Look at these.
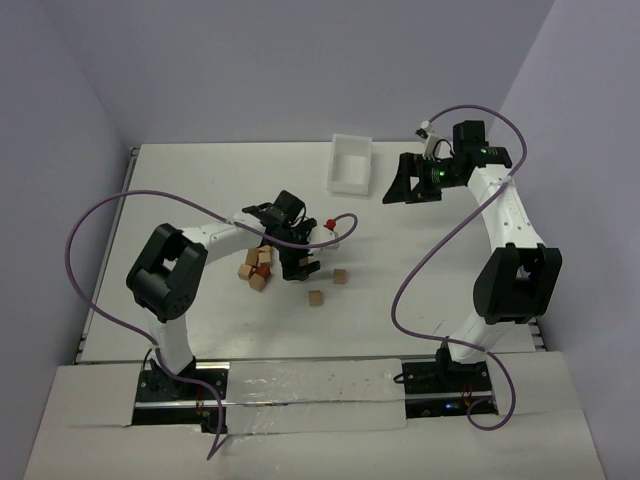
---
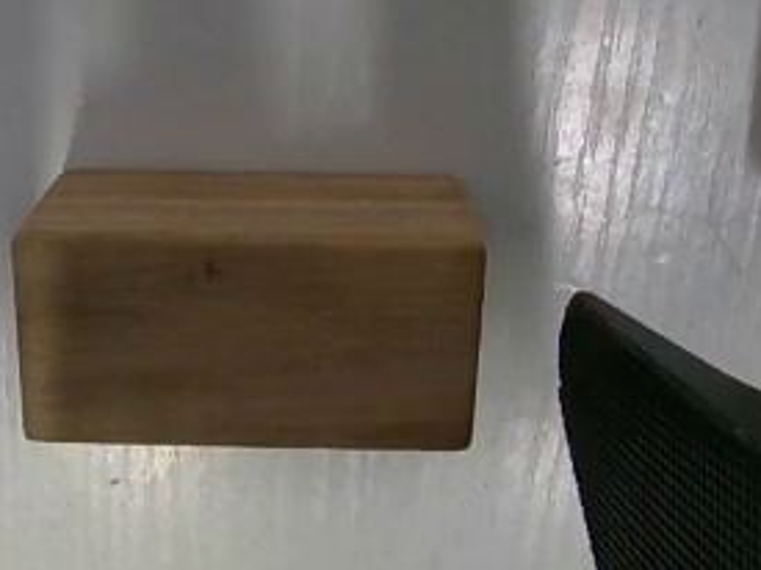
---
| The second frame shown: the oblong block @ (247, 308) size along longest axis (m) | 0.06 |
